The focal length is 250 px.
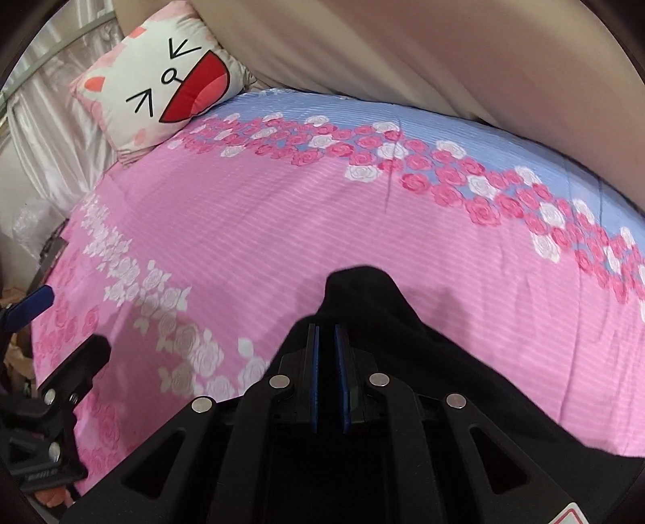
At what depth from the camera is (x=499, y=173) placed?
0.213 meters

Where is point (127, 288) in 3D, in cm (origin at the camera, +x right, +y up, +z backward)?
(-19.7, -1.8, -19.5)

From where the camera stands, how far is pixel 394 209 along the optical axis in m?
0.199

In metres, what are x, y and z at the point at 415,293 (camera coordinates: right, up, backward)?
(0.060, -0.015, -0.156)

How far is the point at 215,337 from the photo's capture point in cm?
15.7

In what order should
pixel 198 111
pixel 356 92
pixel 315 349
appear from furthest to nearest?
pixel 198 111, pixel 356 92, pixel 315 349

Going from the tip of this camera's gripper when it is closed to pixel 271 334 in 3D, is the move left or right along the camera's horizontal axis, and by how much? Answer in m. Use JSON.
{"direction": "left", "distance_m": 0.035}

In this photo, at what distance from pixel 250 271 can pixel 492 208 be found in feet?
0.713

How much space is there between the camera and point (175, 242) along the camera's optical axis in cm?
21.7

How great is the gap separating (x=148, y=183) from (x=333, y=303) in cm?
36.0

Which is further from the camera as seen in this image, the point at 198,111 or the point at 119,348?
the point at 198,111

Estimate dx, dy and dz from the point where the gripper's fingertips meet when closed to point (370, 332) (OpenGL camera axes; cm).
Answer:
(2.5, 0.2, -0.5)

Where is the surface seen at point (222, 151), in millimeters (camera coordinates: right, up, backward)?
(-145, 172, -311)

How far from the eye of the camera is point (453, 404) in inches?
2.52

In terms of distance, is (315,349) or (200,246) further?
(200,246)

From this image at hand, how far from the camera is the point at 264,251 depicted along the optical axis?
19.3cm

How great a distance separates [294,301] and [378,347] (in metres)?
0.064

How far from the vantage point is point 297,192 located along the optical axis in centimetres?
22.7

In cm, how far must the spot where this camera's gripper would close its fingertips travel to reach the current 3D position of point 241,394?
6.5

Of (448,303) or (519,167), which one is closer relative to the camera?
(448,303)

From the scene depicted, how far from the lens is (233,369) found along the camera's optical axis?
14.3 centimetres

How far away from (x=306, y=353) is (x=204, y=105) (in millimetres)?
573

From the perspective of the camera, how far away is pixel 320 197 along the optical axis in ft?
0.719

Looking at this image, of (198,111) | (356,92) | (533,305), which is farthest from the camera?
(198,111)

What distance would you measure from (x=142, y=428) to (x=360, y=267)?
0.204 m

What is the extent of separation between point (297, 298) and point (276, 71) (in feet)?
1.489

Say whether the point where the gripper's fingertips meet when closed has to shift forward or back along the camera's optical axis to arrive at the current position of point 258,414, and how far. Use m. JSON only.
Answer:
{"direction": "back", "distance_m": 0.067}
